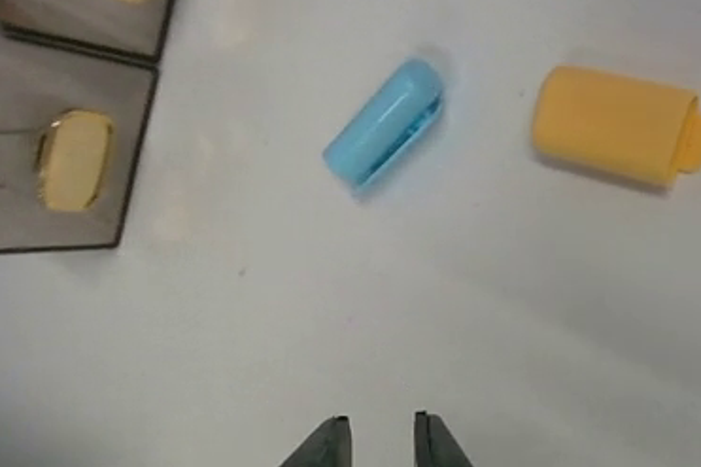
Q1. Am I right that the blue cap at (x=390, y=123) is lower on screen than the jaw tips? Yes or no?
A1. No.

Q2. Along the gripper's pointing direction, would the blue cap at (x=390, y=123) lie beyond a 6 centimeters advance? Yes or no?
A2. Yes.

